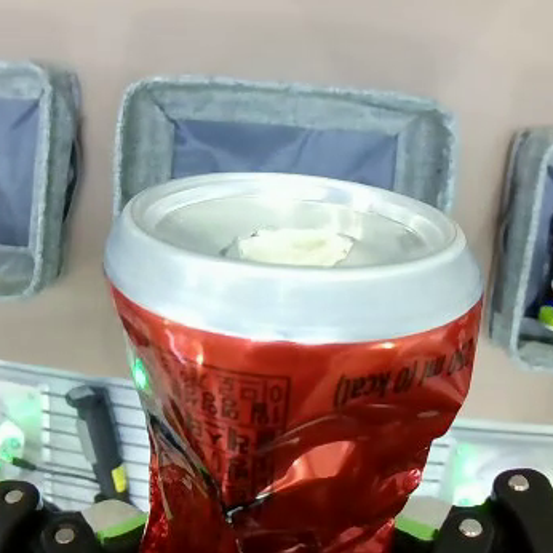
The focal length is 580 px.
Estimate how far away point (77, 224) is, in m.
0.576
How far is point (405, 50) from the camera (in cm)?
50.4
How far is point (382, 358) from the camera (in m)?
0.079
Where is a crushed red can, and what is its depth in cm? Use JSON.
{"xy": [301, 310], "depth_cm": 7.6}
